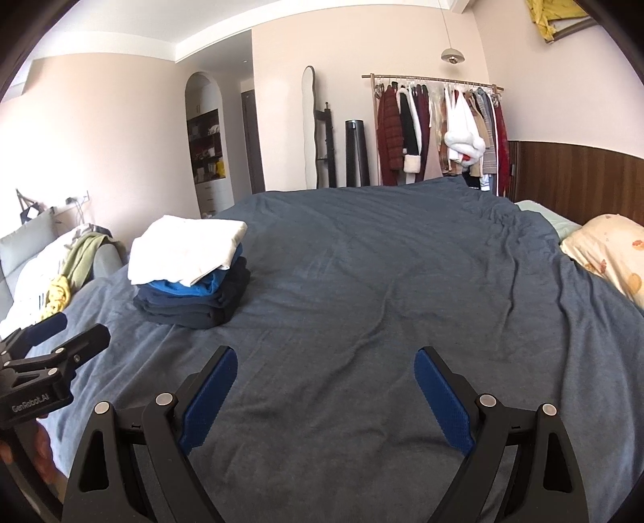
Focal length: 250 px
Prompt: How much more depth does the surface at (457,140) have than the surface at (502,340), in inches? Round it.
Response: 34

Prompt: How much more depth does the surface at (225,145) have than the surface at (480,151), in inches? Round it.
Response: 68

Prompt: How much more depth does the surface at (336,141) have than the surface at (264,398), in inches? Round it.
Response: 59

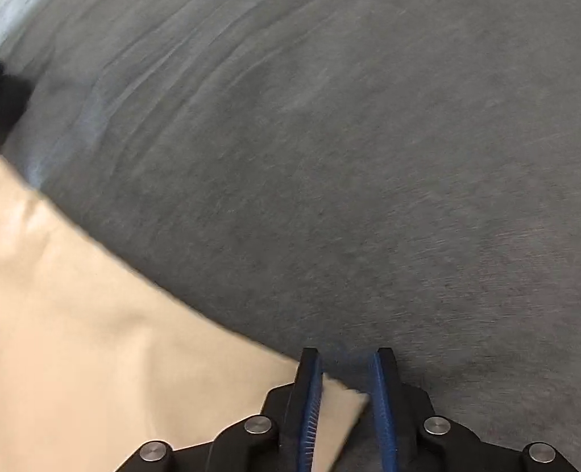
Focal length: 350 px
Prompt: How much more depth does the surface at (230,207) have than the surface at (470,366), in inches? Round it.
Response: 1

